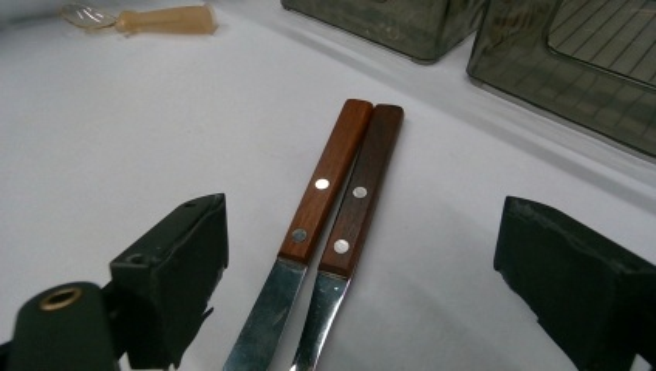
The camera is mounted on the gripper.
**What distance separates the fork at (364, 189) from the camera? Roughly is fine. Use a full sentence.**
The z-distance from the camera to the fork at (364, 189) is 14 cm.

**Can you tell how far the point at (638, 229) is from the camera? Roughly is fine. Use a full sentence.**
Judging by eye, the point at (638, 229) is 13 cm from the camera.

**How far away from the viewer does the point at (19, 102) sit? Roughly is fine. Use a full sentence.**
The point at (19, 102) sits 22 cm from the camera.

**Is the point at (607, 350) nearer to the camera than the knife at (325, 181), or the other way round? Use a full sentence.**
Between the knife at (325, 181) and the point at (607, 350), the one that comes first in depth is the point at (607, 350).

